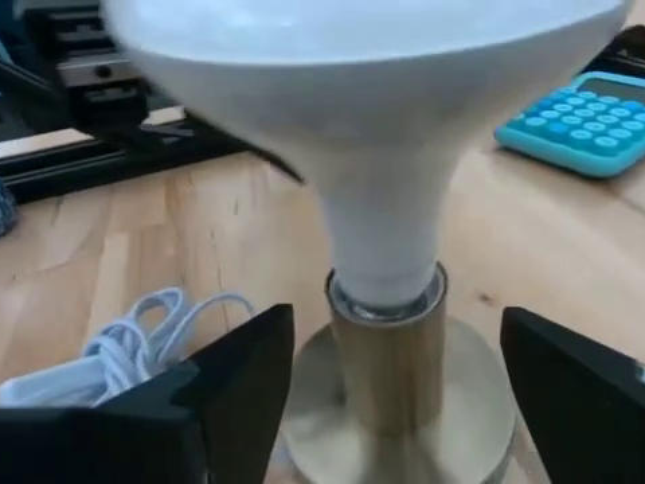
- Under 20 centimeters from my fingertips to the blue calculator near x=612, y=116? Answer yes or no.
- No
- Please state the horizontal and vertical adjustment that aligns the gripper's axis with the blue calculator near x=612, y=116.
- Right by 18.7 centimeters, up by 2.9 centimeters
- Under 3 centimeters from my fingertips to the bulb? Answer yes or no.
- No
